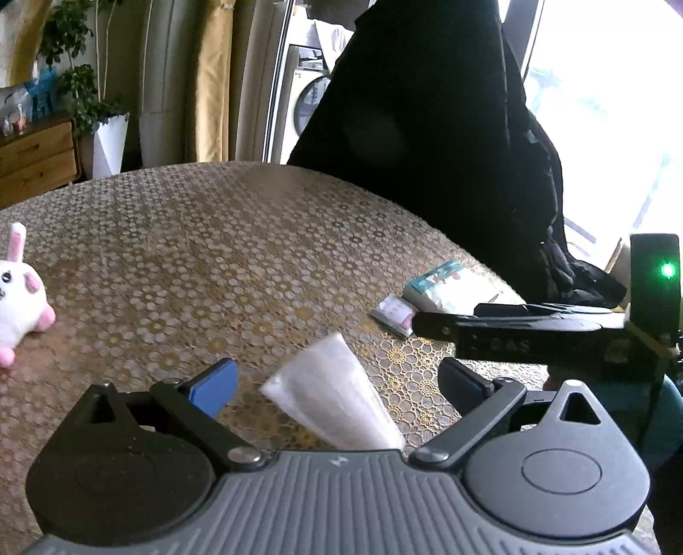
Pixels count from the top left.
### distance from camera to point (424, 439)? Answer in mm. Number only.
246

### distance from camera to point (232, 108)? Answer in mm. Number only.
1391

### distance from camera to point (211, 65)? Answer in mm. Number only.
1161

